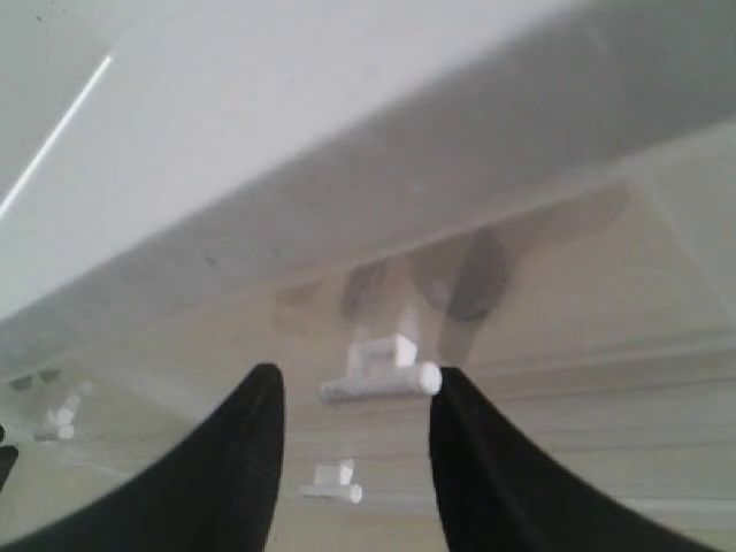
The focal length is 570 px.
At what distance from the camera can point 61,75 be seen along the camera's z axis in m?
0.408

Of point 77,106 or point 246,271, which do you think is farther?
point 77,106

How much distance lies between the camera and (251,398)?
0.097 meters

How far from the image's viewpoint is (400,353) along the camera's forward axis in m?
0.125

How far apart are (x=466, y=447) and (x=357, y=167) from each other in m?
0.051

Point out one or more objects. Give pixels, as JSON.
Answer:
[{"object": "translucent drawer", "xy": [553, 335]}]

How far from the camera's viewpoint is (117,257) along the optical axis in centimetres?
9.3

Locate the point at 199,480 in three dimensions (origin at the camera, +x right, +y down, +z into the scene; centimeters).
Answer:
(-2.2, 3.0, 7.4)

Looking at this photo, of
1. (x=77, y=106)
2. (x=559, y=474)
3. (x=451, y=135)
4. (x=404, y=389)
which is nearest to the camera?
(x=451, y=135)

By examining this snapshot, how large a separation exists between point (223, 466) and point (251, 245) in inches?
1.19

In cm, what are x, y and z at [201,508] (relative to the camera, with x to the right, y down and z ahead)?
(-1.9, 3.0, 6.7)

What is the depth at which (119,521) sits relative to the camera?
0.063 m

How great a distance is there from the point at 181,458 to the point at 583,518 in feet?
0.173

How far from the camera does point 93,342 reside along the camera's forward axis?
0.125 m

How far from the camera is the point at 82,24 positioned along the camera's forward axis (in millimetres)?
378

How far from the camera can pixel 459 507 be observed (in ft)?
0.309

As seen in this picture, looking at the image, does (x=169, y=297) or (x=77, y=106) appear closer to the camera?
(x=169, y=297)
